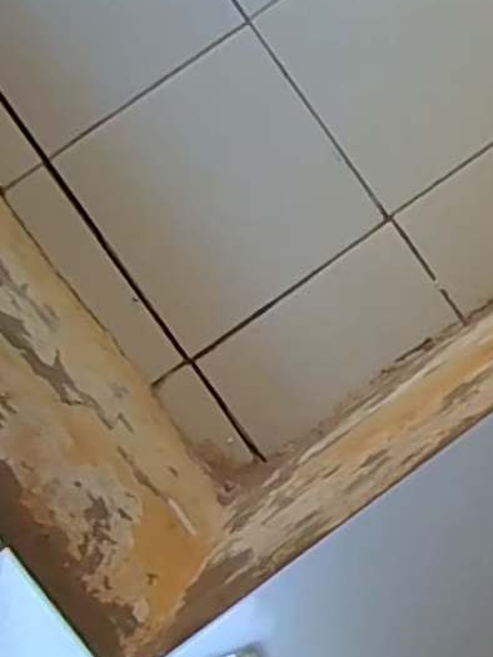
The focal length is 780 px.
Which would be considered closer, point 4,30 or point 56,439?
point 56,439

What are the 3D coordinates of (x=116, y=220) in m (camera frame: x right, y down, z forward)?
(-0.157, -0.131, 0.989)

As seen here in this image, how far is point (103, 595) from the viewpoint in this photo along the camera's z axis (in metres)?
0.423

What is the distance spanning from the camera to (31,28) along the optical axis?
1029 millimetres

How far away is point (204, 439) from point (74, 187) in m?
0.343

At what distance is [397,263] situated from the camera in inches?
37.29

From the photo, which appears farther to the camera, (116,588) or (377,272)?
(377,272)

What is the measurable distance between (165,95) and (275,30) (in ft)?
0.519

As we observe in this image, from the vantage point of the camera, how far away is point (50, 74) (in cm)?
103.0

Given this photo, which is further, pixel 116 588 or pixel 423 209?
pixel 423 209

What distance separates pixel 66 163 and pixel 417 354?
0.480 m

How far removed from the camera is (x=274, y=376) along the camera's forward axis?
0.955 metres

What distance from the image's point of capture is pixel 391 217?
0.953 m

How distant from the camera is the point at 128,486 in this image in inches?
23.41

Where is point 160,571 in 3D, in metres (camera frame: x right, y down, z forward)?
(-0.056, 0.162, 0.519)

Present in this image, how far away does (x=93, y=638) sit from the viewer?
391 millimetres

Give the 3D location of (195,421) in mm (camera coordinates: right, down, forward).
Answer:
(-60, 115, 960)

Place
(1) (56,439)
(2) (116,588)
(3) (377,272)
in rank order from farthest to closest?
(3) (377,272) > (1) (56,439) > (2) (116,588)

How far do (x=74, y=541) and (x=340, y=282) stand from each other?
0.586m

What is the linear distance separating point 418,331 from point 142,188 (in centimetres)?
38.6

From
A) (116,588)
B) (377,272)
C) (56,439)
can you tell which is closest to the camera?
(116,588)

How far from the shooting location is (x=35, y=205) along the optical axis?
1049mm

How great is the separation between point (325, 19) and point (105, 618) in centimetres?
79.9
